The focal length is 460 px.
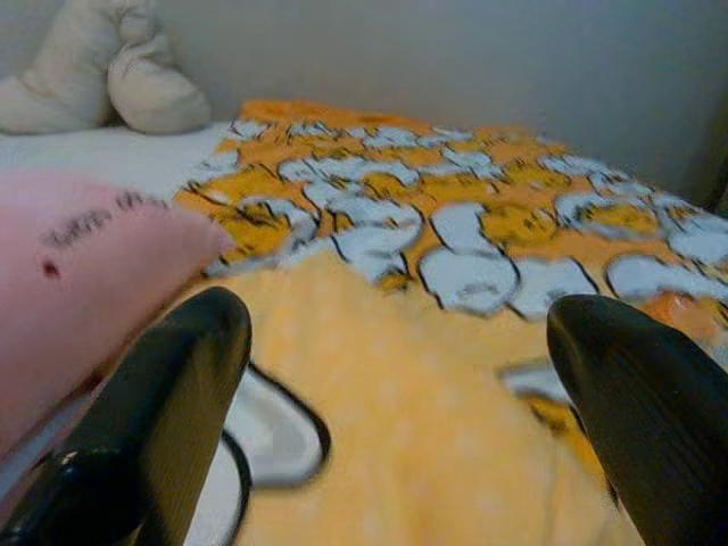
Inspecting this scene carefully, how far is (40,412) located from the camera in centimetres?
25.4

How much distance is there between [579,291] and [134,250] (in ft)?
1.339

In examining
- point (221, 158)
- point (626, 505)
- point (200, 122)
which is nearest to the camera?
point (626, 505)

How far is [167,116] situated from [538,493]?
107.5cm

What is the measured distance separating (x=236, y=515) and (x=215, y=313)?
168 mm

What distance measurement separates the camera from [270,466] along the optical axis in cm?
22.9

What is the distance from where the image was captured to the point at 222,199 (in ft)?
2.173

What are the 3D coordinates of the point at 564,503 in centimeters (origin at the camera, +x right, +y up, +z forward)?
(8.5, -9.9, 19.6)

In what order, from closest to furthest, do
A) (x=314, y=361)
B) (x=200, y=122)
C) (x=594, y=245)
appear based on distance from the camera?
(x=314, y=361) < (x=594, y=245) < (x=200, y=122)

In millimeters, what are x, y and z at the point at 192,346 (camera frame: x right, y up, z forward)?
(-27, -12, 73)

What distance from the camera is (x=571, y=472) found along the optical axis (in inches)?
8.28

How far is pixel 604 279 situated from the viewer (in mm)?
499

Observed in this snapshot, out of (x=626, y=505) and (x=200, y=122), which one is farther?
(x=200, y=122)

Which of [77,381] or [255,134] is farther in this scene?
[255,134]

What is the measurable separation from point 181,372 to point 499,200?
705 mm

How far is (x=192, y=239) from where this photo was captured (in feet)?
1.267

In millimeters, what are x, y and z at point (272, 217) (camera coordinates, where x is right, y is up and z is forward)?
(-121, 66, 604)

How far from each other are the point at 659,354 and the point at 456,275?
1.402ft

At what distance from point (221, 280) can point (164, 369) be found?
1.158 ft

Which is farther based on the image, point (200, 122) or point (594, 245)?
point (200, 122)

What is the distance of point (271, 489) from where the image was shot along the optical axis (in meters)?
0.220

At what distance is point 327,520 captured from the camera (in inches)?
8.09

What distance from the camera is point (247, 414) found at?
252mm
